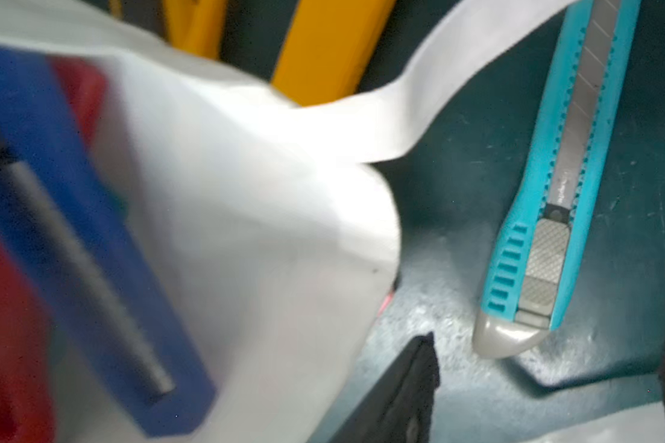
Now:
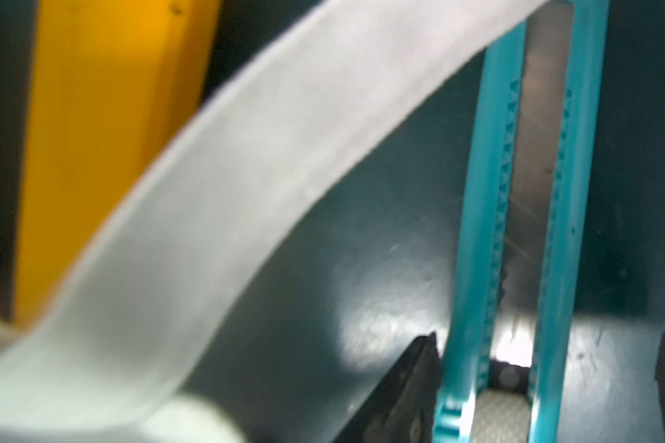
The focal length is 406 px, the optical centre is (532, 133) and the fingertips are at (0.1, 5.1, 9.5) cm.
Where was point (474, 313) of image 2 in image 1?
[541, 168]
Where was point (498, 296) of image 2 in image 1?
[556, 160]
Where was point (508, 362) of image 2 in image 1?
[557, 205]
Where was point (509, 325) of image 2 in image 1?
[560, 182]
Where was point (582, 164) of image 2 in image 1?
[618, 81]
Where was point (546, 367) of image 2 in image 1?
[582, 208]
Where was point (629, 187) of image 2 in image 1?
[642, 106]
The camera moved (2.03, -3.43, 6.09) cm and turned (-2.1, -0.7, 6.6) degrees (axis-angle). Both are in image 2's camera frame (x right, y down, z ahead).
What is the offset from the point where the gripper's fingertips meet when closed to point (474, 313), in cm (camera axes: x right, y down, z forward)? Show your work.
In image 1: (541, 168)
Lens distortion: small
Without the rotation = (541, 168) rotated by (2.1, 0.7, -6.6) degrees = (549, 152)
Parallax in y = 152 - 313 = -161 px
Pixels from centre = 152 - 133 = 19 px
Depth = (focal length · move down - pixels from centre · move ahead) / parallax = (406 · (-3.43) - 19 · 6.09) / (-161) = (-1392.58 - 115.71) / (-161) = -1508.29 / (-161) = 9.4 cm
Right of the camera ≈ -1.4 cm
Down from the camera ≈ 3.9 cm
Offset = (right, down, depth) - fingertips = (-1.4, 3.9, 9.4) - (0.1, 5.1, 9.5) = (-1.5, -1.2, -0.1) cm
Is that point where the fingertips would close? maybe
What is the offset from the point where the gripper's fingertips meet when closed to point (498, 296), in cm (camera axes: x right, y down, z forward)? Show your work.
In image 1: (556, 160)
Lens distortion: small
Without the rotation = (556, 160) rotated by (2.1, 0.7, -6.6) degrees = (563, 142)
Parallax in y = 142 - 296 = -154 px
Pixels from centre = 142 - 133 = 9 px
Depth = (focal length · move down - pixels from centre · move ahead) / parallax = (406 · (-3.43) - 9 · 6.09) / (-154) = (-1392.58 - 54.81) / (-154) = -1447.39 / (-154) = 9.4 cm
Right of the camera ≈ -0.8 cm
Down from the camera ≈ 3.5 cm
Offset = (right, down, depth) - fingertips = (-0.8, 3.5, 9.4) - (0.1, 5.1, 9.5) = (-0.9, -1.6, -0.1) cm
Is that point where the fingertips would close? maybe
